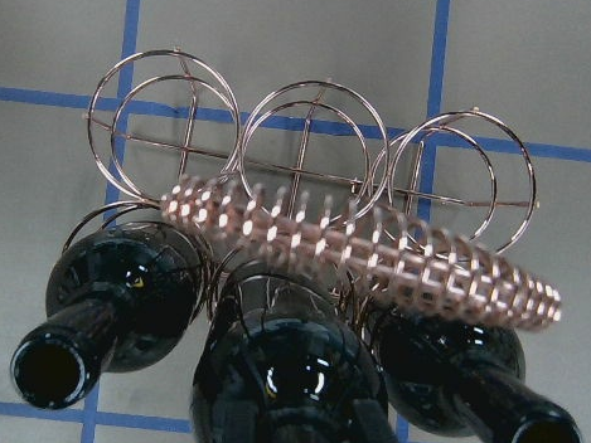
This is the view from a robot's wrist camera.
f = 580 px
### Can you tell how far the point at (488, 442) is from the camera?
The point at (488, 442) sits about 21.3cm away.

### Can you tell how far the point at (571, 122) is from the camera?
The point at (571, 122) sits about 45.6cm away.

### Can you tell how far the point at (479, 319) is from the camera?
The point at (479, 319) sits about 13.6cm away.

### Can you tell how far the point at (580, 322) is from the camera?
The point at (580, 322) sits about 45.7cm away.

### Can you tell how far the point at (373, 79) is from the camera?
The point at (373, 79) sits about 44.6cm away.

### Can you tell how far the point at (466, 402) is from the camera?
The point at (466, 402) sits about 23.7cm away.

